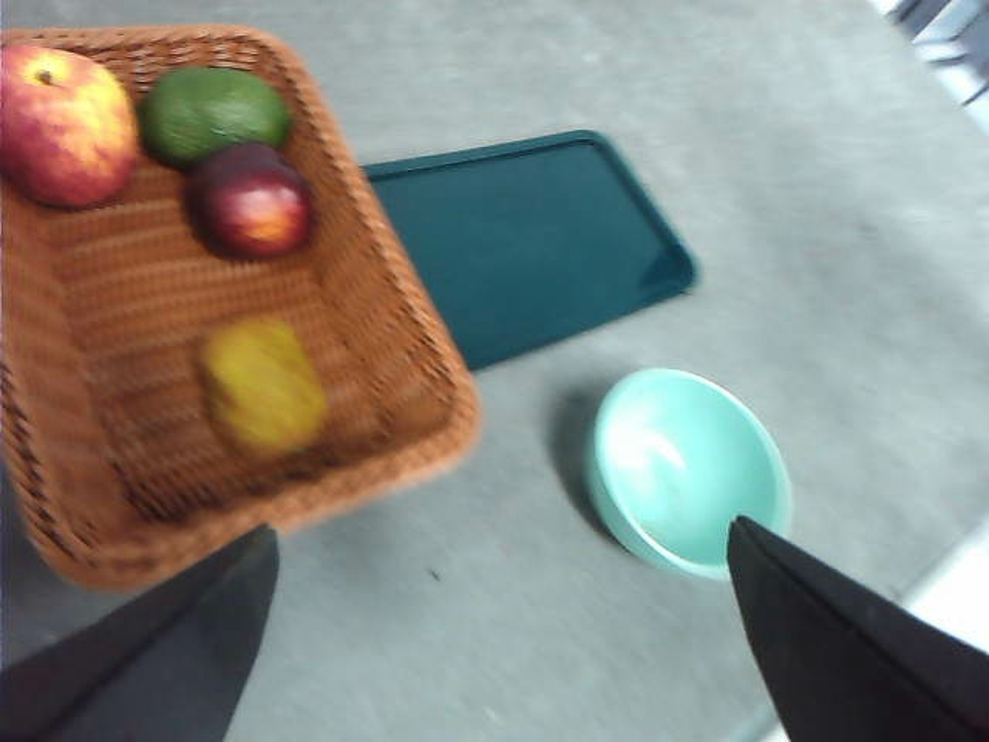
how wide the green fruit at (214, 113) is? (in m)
0.049 metres
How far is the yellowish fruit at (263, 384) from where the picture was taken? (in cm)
32.7 centimetres
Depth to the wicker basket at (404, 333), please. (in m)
0.377 metres
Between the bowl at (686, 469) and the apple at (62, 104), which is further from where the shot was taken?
the bowl
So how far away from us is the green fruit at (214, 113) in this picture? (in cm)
38.6 centimetres
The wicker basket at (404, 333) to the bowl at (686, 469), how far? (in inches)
8.3 inches
